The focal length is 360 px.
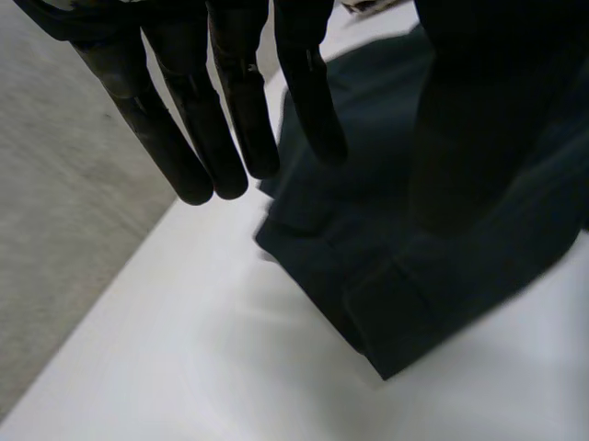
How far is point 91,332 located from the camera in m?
0.438

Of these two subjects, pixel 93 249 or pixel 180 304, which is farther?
pixel 93 249

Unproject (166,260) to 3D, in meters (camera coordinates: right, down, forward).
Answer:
(-0.161, 0.046, 0.450)

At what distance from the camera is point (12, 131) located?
440 mm

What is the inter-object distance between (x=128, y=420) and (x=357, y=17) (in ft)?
2.146

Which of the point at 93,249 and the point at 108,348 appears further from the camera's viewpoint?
the point at 93,249

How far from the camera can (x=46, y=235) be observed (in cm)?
46.0

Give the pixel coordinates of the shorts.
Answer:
(414, 277)

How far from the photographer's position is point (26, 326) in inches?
17.44

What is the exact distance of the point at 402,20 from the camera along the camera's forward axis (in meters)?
0.474

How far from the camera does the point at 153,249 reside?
49.8 centimetres

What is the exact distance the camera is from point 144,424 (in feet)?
0.868

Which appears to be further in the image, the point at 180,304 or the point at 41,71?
the point at 41,71

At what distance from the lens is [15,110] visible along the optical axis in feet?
1.452

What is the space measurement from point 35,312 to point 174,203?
232 millimetres

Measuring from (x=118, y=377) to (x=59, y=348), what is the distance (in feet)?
0.641

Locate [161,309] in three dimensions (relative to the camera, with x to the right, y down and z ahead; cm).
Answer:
(-13.9, 8.9, 37.3)

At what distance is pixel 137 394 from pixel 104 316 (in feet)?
0.610
